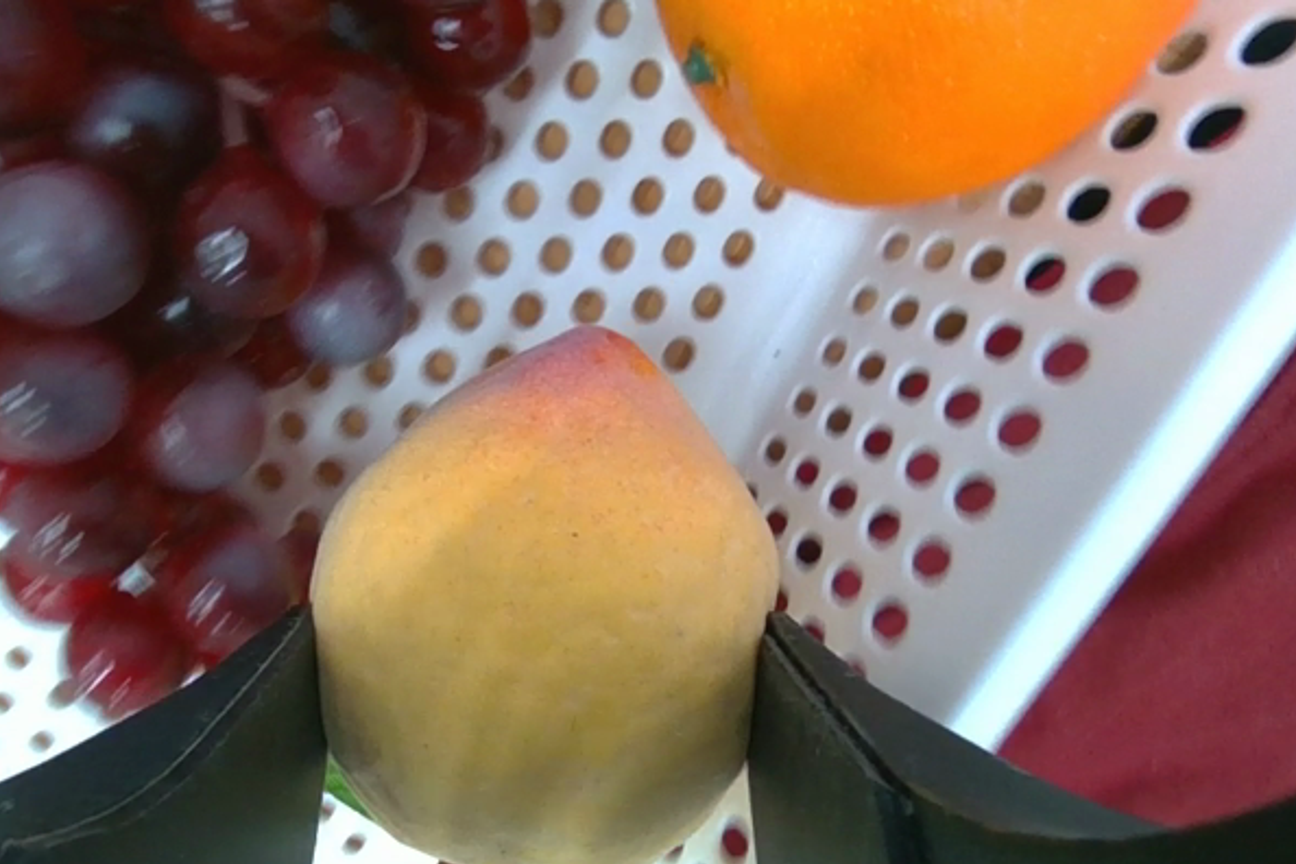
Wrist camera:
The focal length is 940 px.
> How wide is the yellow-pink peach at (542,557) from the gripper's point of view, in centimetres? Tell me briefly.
A gripper closing on the yellow-pink peach at (542,557) needs an opening of about 6.9 cm.
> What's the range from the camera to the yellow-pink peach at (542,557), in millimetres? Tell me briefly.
Measured from the camera, the yellow-pink peach at (542,557) is 118 mm away.
